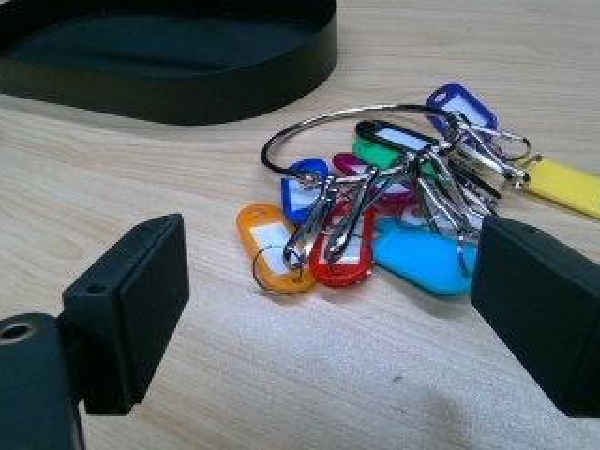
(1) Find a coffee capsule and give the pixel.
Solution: I don't see a coffee capsule.
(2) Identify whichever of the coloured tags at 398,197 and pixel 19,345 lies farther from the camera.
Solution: the coloured tags at 398,197
